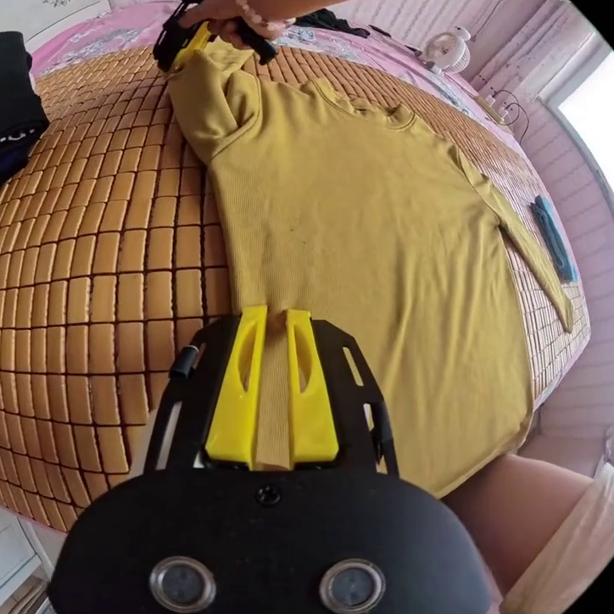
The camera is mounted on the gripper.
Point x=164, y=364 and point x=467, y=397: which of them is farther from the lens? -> point x=467, y=397
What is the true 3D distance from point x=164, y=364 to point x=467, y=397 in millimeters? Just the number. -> 314
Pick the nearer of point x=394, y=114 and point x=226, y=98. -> point x=226, y=98
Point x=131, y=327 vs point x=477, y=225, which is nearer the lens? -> point x=131, y=327
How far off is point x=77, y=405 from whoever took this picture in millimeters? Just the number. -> 120
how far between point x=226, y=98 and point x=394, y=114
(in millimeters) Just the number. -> 309
